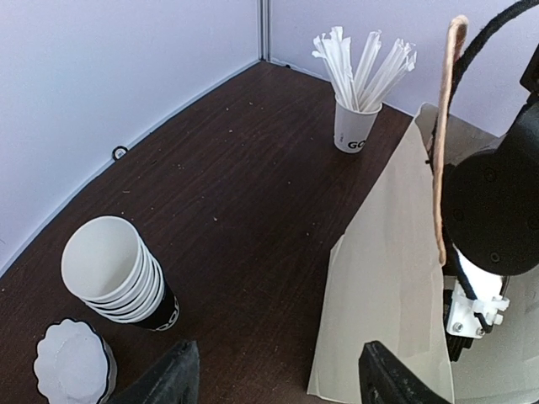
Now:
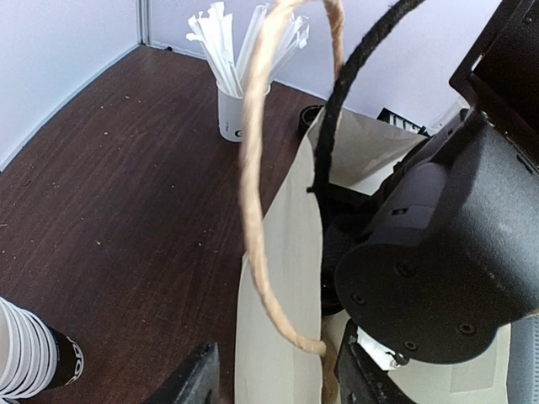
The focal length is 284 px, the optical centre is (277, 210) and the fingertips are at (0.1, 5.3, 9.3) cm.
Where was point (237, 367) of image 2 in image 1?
[321, 337]
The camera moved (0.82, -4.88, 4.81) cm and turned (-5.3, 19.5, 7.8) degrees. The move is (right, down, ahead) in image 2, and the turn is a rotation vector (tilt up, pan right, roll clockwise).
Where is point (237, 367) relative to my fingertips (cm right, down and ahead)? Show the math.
Match in image 1: (321, 337)
Lens distortion: too large to triangulate
Depth ≈ 30.1 cm
Right of the camera ≈ -4.7 cm
Down from the camera ≈ 18.7 cm
Offset = (right, down, depth) - fingertips = (-4.7, 18.7, 30.1) - (0.1, 5.3, 9.3) = (-4.8, 13.4, 20.8) cm
Between the fingers? no
